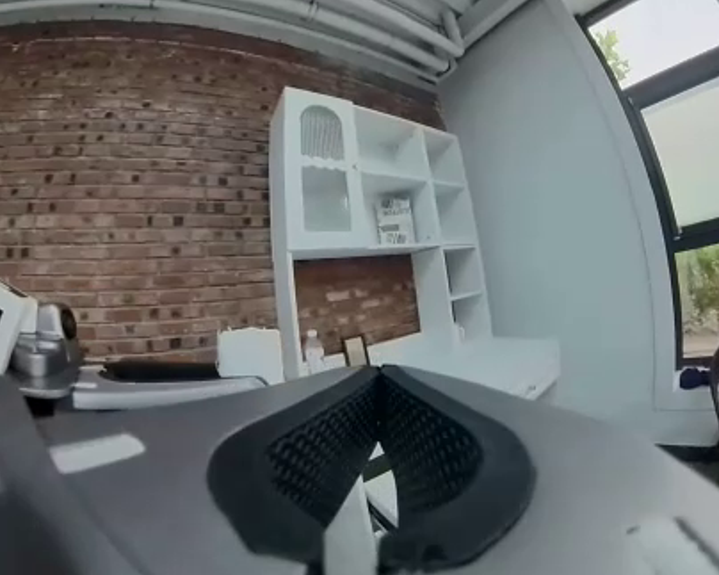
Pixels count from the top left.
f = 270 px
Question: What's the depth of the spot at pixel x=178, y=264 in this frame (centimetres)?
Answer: I'd say 94.3cm.

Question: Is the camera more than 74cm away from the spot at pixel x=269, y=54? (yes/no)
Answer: yes

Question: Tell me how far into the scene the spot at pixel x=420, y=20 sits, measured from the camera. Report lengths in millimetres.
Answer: I'd say 1259mm.

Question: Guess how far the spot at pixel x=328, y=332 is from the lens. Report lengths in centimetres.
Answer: I'd estimate 122.6cm.

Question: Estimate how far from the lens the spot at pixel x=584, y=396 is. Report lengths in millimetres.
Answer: About 1136mm.

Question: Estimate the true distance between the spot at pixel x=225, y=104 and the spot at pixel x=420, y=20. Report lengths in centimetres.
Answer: Around 147.6cm.

